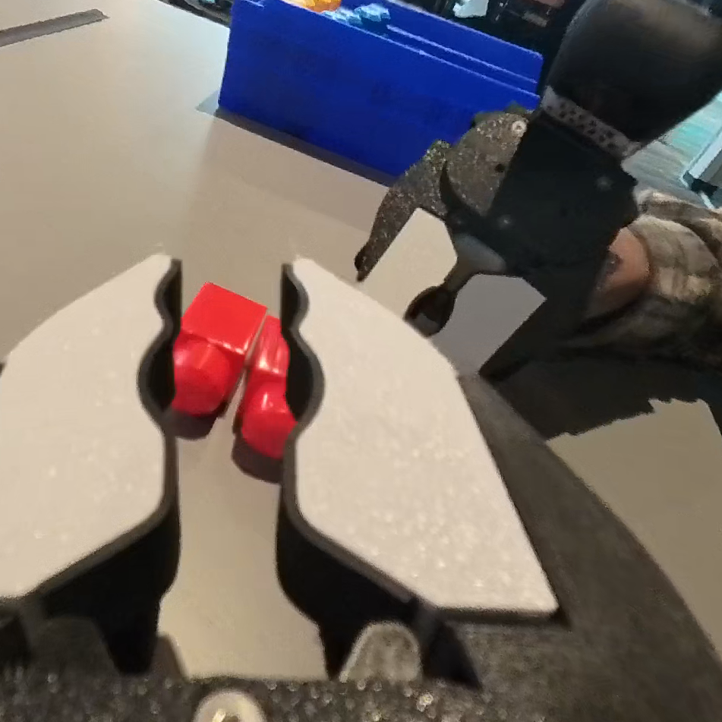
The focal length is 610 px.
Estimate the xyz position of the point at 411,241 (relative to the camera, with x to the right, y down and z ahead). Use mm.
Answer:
(19, -51, 259)

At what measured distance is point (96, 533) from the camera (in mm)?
66

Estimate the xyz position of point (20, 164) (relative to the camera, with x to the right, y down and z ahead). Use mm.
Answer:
(-209, -122, 333)

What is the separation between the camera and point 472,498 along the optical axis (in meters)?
0.080

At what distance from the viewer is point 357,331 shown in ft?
0.343

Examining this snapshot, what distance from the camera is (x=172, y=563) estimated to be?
0.247 feet

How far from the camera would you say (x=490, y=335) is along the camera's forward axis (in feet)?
0.838

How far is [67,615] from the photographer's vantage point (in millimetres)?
62

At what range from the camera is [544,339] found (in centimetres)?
25.7

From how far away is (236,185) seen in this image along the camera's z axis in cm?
41.7

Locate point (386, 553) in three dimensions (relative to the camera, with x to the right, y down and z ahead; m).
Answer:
(0.002, 0.021, 0.072)

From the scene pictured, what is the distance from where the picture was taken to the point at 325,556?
0.072 metres
